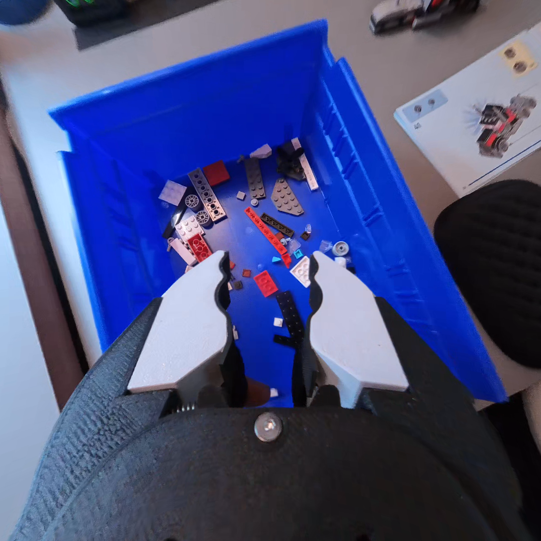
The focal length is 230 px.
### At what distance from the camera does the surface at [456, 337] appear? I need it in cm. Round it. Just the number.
14

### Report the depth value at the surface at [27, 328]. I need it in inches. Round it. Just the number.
8

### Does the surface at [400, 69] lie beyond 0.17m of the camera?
Yes.

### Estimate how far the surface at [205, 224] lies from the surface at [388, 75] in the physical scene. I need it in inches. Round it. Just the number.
11

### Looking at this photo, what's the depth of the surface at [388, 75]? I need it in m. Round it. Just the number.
0.28

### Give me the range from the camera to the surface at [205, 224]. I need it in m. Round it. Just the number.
0.25

